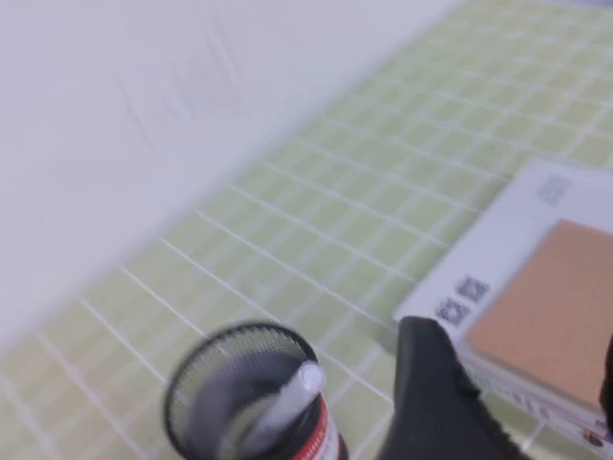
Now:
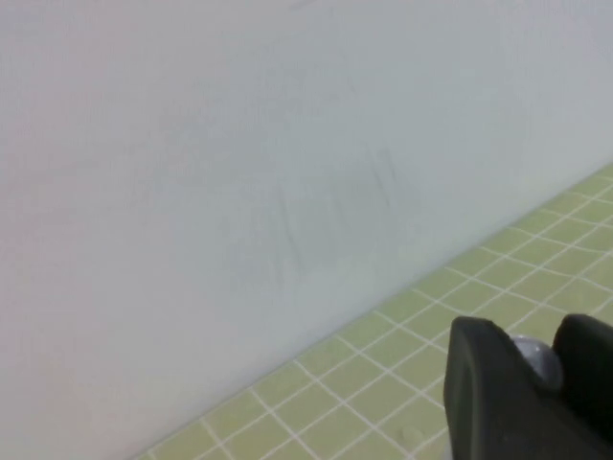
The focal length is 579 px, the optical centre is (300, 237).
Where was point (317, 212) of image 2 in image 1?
[165, 101]
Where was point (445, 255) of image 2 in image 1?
[293, 130]
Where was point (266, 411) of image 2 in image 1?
[138, 282]
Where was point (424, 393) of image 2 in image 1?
[268, 253]
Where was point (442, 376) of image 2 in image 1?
[283, 238]
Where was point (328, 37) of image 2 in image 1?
out of view
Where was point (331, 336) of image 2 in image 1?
[193, 212]
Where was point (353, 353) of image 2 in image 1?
[212, 225]
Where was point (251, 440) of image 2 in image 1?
[125, 307]
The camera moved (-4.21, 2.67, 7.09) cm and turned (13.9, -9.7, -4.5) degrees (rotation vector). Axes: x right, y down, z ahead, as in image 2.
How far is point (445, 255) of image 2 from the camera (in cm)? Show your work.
Match in image 1: (293, 130)
Lens distortion: small
Without the rotation = (293, 130) rotated by (-13.9, 9.7, 4.5) degrees = (394, 275)
Parallax in x = 394 − 445 = -51 px
Pixels from centre = 394 − 300 = 94 px
Depth = (focal length × move right − pixels from centre × move ahead) ÷ parallax = (579 × (-4.21) − 94 × 7.09) ÷ (-51) = (-2437.59 − 666.46) ÷ (-51) = -3104.05 ÷ (-51) = 60.9 cm
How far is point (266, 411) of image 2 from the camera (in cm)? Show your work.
Match in image 1: (138, 282)
Lens distortion: small
Without the rotation = (138, 282) rotated by (-13.9, 9.7, 4.5) degrees = (227, 416)
Parallax in x = 227 − 266 = -39 px
Pixels from centre = 227 − 300 = -73 px
Depth = (focal length × move right − pixels from centre × move ahead) ÷ parallax = (579 × (-4.21) − (-73) × 7.09) ÷ (-39) = (-2437.59 − (-517.57)) ÷ (-39) = -1920.02 ÷ (-39) = 49.2 cm
